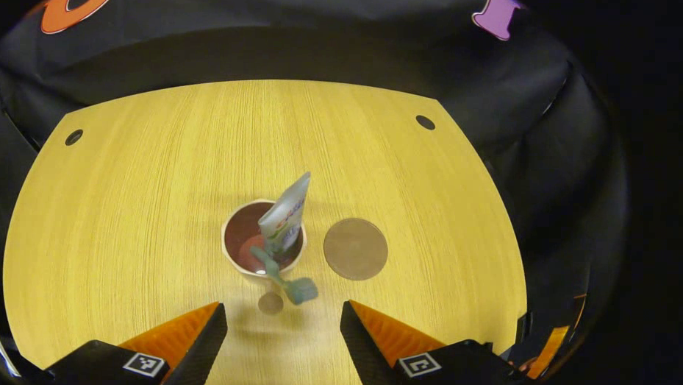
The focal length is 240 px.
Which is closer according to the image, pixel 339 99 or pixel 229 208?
pixel 229 208

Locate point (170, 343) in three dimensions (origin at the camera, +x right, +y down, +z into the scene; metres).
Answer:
(-0.077, 0.082, 0.067)

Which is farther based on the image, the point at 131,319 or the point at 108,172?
the point at 108,172

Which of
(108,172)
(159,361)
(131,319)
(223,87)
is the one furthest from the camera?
(223,87)

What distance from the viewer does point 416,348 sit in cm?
8.7

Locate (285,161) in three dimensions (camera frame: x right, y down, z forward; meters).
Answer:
(-0.080, -0.052, 0.334)

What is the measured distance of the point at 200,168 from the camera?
28.7cm

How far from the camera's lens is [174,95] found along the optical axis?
1.163ft

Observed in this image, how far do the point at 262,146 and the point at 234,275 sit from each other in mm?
217

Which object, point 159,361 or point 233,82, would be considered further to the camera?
point 233,82

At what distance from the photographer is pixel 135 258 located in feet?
0.64

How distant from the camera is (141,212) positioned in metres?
0.23

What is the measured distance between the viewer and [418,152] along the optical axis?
1.405 feet

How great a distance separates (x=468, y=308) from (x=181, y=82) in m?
0.74

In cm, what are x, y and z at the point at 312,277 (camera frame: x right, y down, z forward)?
(-3.0, 11.2, 25.7)

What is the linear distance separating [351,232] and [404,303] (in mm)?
131

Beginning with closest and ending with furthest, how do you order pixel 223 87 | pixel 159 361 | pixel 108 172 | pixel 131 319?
1. pixel 159 361
2. pixel 131 319
3. pixel 108 172
4. pixel 223 87

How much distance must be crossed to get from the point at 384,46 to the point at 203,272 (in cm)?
58.4

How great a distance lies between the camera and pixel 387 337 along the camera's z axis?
100 mm

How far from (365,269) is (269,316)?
133 mm

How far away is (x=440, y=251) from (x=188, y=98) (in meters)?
0.54

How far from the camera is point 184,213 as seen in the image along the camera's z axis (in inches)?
9.77

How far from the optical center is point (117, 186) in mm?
228
